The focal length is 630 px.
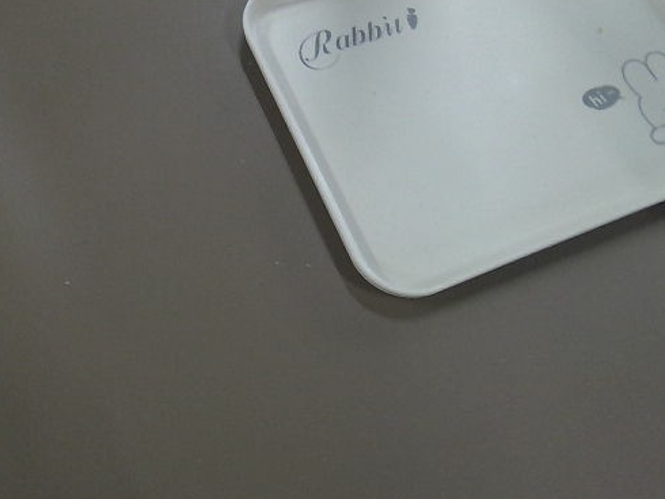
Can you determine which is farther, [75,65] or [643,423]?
[75,65]

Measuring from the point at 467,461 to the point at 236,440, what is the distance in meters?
0.12

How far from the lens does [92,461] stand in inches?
11.48

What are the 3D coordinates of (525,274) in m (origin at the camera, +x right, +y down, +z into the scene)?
(0.109, 0.014, 0.360)

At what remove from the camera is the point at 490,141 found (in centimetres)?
39.1

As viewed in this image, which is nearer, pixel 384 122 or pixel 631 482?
pixel 631 482

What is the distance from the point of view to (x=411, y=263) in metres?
0.35

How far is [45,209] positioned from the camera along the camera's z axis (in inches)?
13.25

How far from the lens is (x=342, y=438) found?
0.31 meters

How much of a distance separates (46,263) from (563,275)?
0.930 feet

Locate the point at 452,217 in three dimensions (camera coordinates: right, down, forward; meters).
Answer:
(0.069, -0.018, 0.367)

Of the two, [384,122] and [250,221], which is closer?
[250,221]

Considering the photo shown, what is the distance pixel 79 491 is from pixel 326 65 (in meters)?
0.28

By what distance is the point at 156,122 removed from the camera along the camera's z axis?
0.37 metres

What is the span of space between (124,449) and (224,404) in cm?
5.1

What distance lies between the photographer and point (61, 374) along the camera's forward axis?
0.30 meters

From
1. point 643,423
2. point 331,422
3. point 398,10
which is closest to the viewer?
point 331,422

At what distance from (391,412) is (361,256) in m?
0.09

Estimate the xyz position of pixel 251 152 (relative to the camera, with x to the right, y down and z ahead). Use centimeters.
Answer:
(-4.7, -5.6, 36.7)

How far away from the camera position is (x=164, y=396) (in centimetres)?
30.8

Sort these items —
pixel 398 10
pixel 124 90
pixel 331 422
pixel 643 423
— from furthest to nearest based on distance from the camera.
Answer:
pixel 398 10 → pixel 124 90 → pixel 643 423 → pixel 331 422

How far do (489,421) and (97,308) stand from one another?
0.21 meters

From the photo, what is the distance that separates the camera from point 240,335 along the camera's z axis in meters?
0.33
